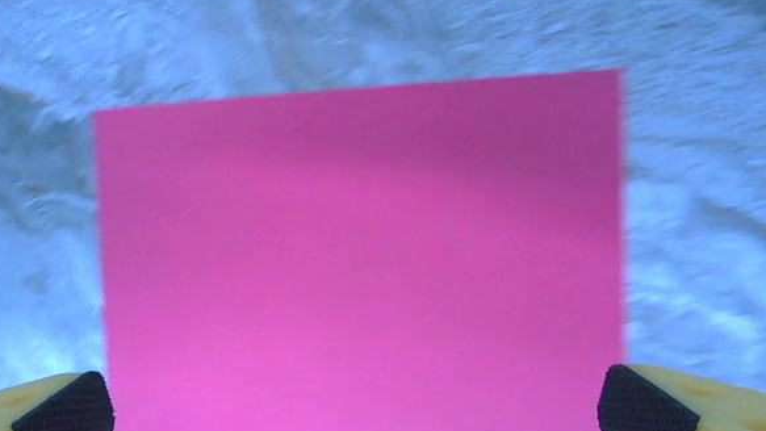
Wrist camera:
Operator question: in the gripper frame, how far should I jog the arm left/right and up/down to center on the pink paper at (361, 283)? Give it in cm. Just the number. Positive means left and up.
[-0.3, -2.9]
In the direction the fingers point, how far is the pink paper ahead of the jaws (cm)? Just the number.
7.7
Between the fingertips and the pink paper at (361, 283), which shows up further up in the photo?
the pink paper at (361, 283)
